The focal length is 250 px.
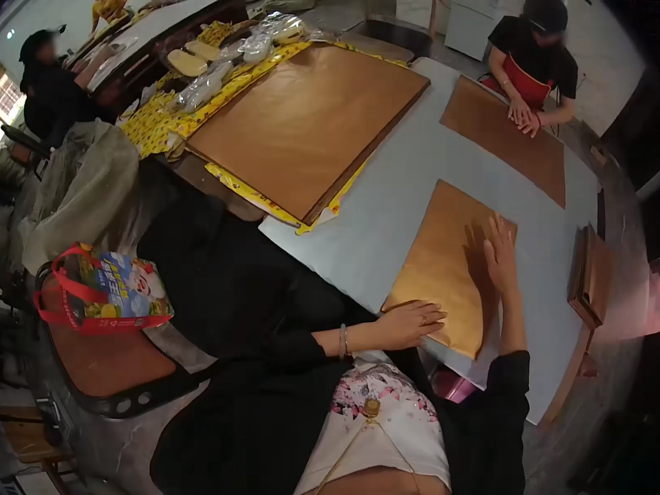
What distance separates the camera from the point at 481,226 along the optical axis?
0.543 metres

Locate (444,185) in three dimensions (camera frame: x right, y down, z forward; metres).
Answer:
(0.287, -0.154, 0.571)

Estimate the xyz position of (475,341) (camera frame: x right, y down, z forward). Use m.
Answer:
(0.323, 0.199, 0.458)

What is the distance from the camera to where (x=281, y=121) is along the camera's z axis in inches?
25.39

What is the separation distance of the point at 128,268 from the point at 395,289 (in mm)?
629

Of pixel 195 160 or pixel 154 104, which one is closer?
pixel 195 160

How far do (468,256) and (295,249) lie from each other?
39.8cm

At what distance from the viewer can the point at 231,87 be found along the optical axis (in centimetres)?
68.5

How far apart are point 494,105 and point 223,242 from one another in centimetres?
103.4

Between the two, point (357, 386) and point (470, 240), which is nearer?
point (357, 386)

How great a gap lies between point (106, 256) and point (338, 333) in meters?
0.556

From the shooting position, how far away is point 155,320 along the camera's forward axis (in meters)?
0.510

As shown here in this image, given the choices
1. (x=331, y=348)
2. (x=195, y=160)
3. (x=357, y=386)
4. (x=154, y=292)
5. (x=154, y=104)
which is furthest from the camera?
(x=154, y=104)

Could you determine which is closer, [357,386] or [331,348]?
[357,386]

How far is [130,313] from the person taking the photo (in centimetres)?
42.0

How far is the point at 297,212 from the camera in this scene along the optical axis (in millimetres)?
552

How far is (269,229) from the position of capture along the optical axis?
557 mm

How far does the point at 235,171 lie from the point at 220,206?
0.331 feet

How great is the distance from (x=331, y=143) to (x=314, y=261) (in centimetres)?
30.0

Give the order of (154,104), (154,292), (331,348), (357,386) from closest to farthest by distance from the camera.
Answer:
(357,386)
(331,348)
(154,292)
(154,104)

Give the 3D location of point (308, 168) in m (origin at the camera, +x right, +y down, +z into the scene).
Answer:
(-0.050, -0.190, 0.585)

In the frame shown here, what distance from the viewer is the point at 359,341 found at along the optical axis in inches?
16.29

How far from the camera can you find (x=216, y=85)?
26.31 inches
